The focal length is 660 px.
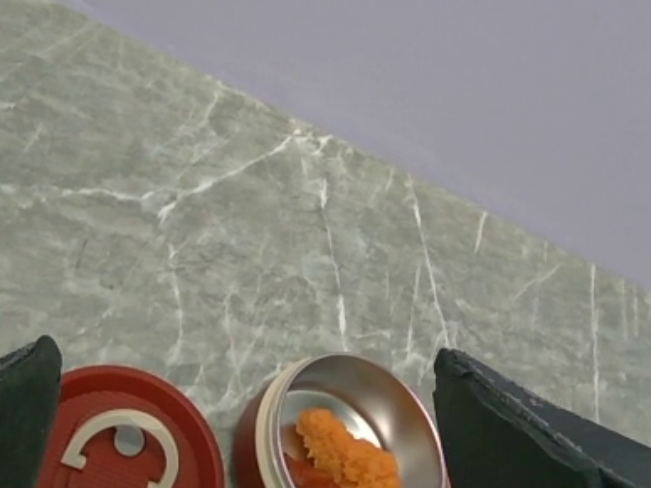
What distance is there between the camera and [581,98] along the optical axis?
22.65 inches

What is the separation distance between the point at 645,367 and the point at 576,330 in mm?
93

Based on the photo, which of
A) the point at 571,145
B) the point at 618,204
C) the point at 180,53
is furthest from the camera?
the point at 618,204

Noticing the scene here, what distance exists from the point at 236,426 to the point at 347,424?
6.7 cm

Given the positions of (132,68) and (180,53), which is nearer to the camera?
(132,68)

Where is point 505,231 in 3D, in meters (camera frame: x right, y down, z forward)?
(0.172, -0.011, 0.653)

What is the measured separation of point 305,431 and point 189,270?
5.03 inches

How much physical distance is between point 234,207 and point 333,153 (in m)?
0.133

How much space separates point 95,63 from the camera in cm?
47.6

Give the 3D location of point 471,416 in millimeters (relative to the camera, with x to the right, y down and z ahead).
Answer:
(27, 32, 123)

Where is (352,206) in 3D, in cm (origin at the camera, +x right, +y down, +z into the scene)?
(2.1, -3.0, 54.7)

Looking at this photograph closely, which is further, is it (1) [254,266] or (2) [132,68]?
(2) [132,68]

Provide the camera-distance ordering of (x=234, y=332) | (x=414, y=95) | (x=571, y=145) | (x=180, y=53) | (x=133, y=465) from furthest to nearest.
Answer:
(x=571, y=145) > (x=414, y=95) > (x=180, y=53) > (x=234, y=332) > (x=133, y=465)

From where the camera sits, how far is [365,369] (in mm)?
389

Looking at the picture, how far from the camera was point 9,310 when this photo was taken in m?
0.339

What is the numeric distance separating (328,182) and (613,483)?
47.9 cm

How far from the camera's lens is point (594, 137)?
60.6cm

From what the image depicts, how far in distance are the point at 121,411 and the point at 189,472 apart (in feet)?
0.162

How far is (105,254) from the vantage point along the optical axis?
39.1 cm

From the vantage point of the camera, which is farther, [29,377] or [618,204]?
[618,204]

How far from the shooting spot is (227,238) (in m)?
0.454

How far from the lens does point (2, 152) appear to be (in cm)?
39.1

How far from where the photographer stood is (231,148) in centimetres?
50.6
